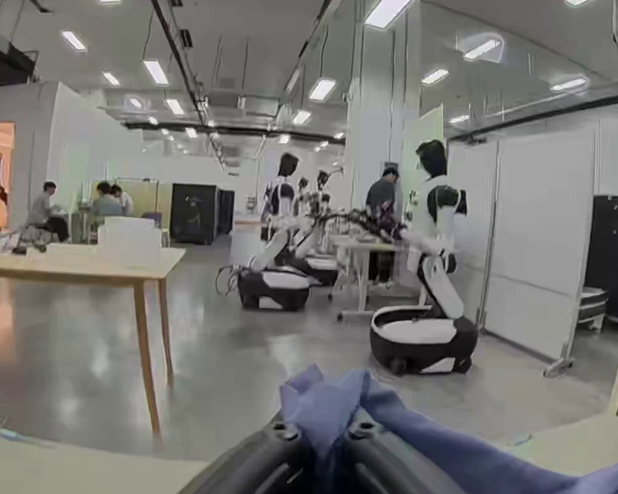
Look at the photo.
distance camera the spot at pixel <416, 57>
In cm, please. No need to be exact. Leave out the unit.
554
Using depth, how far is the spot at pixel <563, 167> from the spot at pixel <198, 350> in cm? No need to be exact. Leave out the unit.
302
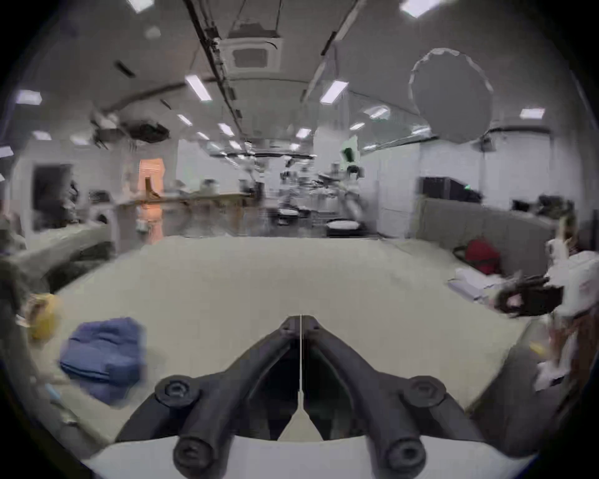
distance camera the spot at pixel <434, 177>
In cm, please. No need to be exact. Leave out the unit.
339
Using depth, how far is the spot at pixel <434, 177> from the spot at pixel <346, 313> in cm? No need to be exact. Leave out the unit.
471
